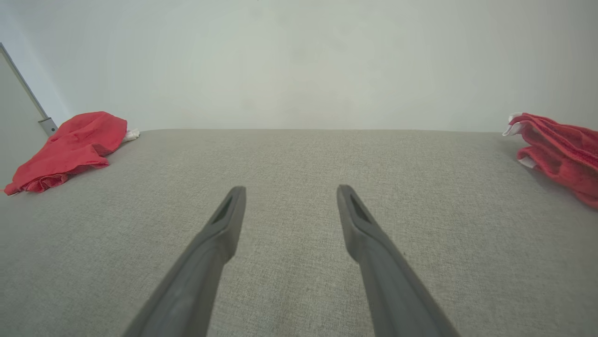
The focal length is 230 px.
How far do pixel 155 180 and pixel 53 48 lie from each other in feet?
2.96

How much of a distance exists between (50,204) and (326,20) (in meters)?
0.60

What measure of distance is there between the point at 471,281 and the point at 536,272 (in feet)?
0.16

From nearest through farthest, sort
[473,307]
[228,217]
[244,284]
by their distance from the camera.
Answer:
[228,217] < [473,307] < [244,284]

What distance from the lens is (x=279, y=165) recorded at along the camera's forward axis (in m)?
0.32

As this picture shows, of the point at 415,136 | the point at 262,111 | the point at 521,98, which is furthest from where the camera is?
the point at 262,111

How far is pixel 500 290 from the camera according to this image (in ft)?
0.51

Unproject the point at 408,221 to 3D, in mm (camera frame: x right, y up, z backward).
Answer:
(100, -33, -213)

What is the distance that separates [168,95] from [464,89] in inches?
31.13

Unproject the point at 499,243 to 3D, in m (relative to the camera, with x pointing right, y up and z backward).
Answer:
(0.163, -0.047, -0.183)

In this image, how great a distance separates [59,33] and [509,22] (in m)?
1.24

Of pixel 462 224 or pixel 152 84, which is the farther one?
pixel 152 84

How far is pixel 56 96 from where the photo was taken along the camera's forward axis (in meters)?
0.85

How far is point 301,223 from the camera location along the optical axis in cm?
22.7

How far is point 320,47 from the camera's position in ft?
1.67

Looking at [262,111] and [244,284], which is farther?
[262,111]

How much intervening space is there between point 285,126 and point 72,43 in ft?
2.53

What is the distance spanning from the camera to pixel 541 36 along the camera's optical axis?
38.6cm

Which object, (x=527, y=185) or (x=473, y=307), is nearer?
(x=473, y=307)

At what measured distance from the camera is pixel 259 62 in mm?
566

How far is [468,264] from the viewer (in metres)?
0.17

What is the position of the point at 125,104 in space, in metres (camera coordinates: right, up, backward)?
(-0.604, 0.283, -0.765)

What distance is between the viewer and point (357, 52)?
0.49 m
